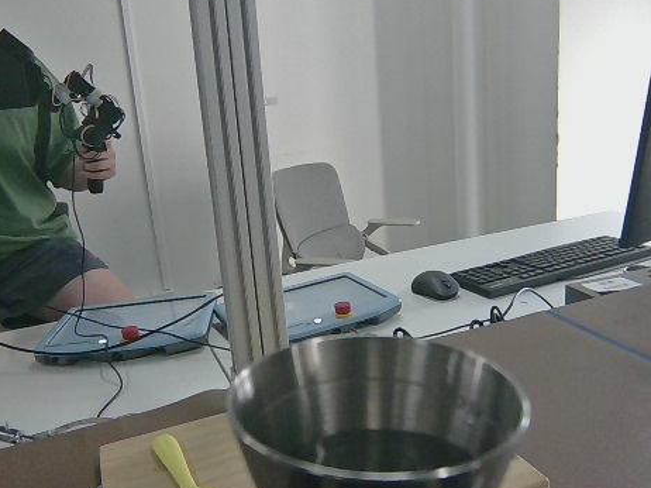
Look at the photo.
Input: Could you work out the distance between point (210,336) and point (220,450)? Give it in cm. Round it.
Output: That's roughly 58 centimetres.
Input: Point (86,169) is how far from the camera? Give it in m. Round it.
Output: 1.41 metres or so.
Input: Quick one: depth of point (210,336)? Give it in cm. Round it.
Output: Estimated at 116 centimetres.
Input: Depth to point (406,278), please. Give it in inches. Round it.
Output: Roughly 56 inches.
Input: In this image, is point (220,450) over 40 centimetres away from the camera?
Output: yes
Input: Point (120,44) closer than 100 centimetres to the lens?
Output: no
